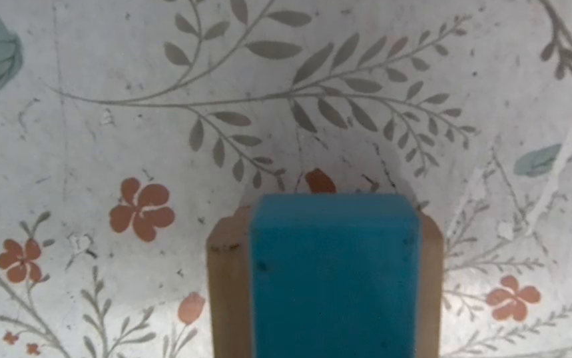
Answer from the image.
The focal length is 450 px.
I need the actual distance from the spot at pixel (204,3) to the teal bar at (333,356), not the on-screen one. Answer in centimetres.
8.1 cm
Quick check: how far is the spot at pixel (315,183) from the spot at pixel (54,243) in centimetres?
7.2 cm
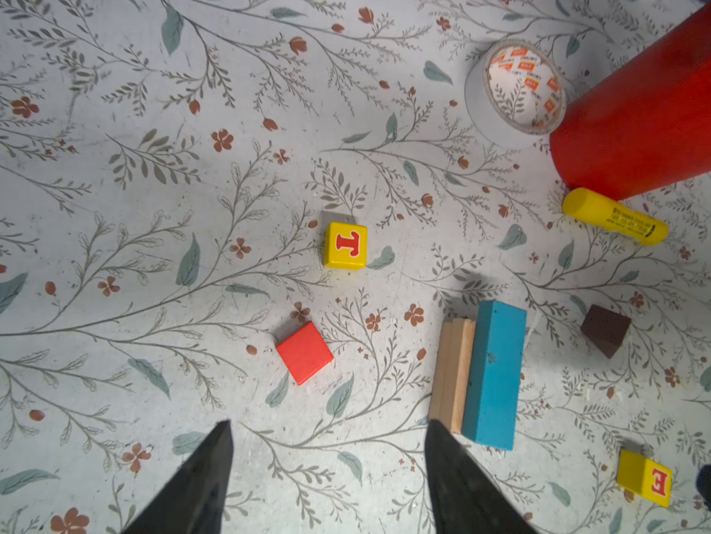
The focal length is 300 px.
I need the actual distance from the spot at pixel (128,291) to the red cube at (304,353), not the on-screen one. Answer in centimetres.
12.5 cm
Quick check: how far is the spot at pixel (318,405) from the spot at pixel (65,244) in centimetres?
20.0 cm
